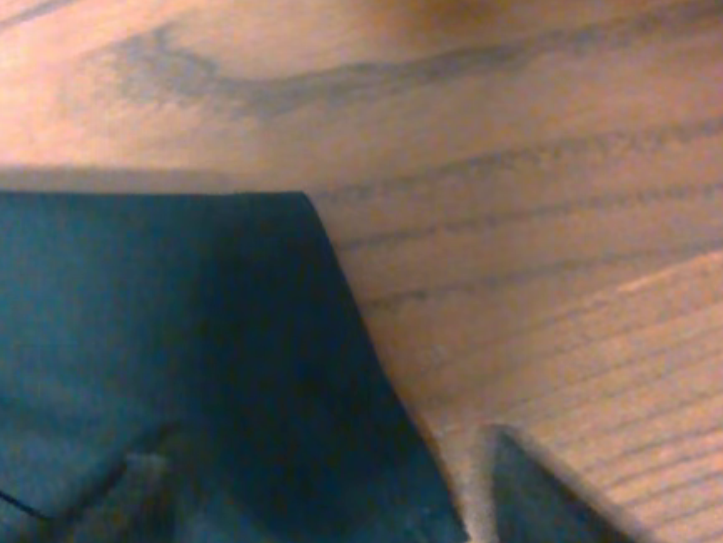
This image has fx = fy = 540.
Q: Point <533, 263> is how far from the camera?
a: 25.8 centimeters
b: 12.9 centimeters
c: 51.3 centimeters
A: b
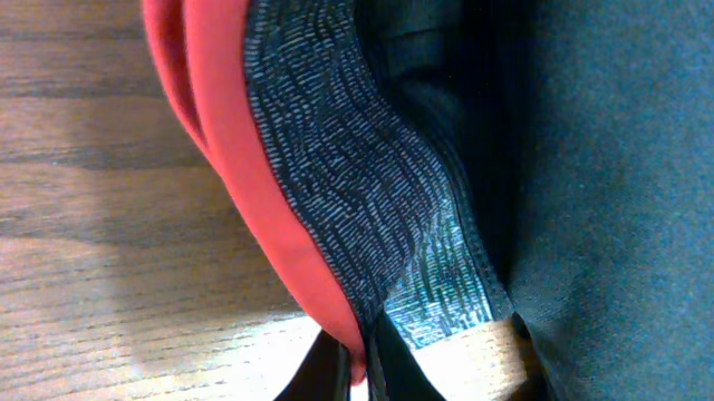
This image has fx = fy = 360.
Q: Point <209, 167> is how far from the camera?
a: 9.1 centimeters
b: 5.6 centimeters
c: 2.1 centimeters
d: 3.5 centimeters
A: a
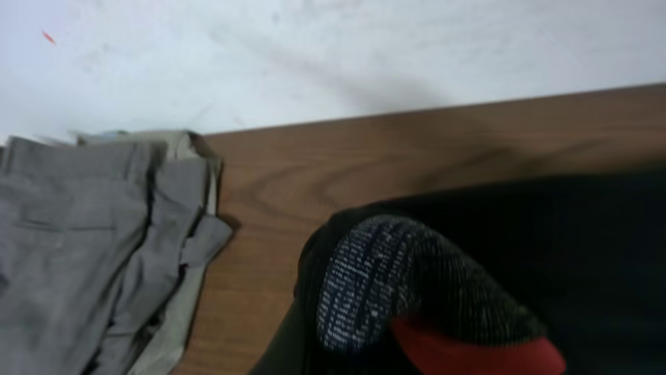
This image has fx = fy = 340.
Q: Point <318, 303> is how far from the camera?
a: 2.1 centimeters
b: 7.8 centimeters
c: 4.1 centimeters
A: b
